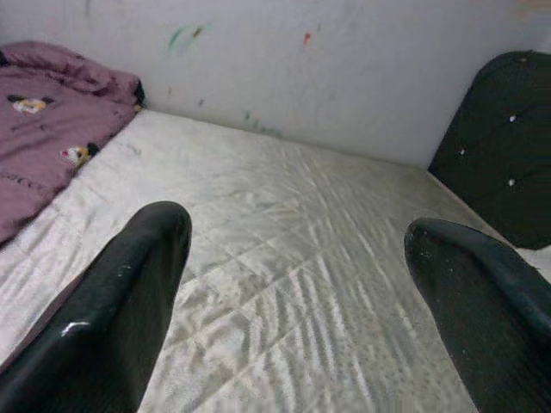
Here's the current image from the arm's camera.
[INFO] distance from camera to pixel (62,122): 959 mm.
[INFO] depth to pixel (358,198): 1136 mm.
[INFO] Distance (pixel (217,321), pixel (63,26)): 1162 mm.
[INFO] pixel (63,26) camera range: 1157 mm.
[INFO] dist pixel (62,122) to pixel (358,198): 901 mm.
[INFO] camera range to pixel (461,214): 1255 mm.
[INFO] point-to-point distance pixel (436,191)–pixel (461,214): 166 mm.
